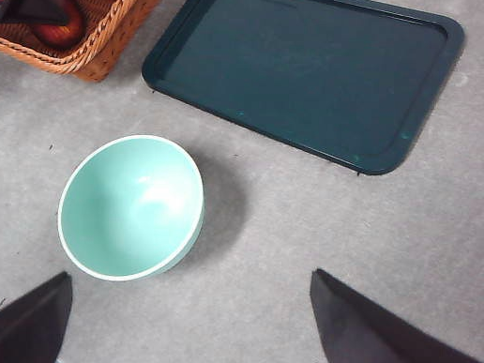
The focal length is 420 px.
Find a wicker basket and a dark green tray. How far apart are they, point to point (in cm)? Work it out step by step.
Wicker basket: pixel (113, 19), depth ≈ 40.4 cm
Dark green tray: pixel (335, 75), depth ≈ 38.2 cm
Difference in the image plane ≈ 21.2 cm
Depth difference = 40.4 - 38.2 = 2.2 cm
Straight-line distance = √(difference in the image plane² + depth difference²) = √(21.2² + 2.2²) = 21.3 cm
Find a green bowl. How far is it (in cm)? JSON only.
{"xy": [132, 200], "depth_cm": 38.4}
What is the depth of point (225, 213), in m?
0.36
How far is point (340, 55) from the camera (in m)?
0.39
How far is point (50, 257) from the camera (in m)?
0.39
